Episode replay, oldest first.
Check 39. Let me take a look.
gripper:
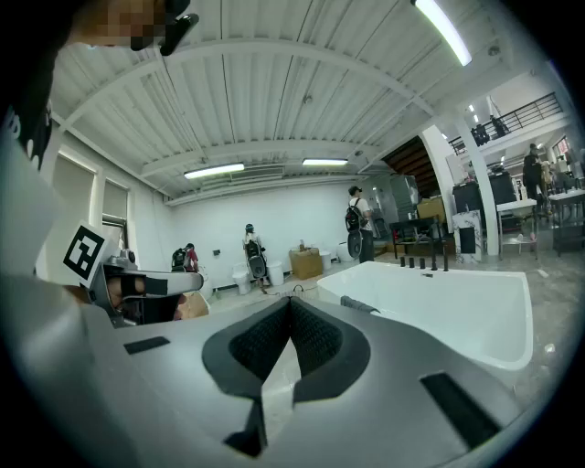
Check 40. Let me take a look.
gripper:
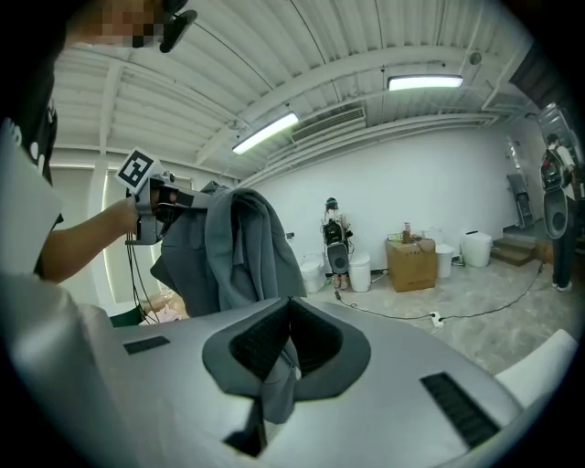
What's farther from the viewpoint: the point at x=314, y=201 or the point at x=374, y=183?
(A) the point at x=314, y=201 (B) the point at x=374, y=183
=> A
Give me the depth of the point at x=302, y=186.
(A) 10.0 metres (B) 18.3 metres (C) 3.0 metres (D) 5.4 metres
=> C
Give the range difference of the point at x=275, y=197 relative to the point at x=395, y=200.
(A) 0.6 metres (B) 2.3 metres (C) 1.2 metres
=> C
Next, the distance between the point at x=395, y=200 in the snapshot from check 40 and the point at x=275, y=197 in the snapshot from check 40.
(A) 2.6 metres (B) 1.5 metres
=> A
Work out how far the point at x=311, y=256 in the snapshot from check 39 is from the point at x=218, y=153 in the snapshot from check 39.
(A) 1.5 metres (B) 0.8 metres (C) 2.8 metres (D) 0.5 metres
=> C
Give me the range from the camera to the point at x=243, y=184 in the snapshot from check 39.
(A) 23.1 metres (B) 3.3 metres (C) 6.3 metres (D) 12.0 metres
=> B
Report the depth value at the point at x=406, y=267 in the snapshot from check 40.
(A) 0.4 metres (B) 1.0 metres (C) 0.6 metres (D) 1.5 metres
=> D
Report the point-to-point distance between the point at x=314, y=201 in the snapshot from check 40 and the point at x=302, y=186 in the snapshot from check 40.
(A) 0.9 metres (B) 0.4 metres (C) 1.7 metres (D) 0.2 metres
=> B
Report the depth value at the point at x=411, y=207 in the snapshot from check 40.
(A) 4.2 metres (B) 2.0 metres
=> B
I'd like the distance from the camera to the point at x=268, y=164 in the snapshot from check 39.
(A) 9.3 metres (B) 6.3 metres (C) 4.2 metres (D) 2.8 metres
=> D
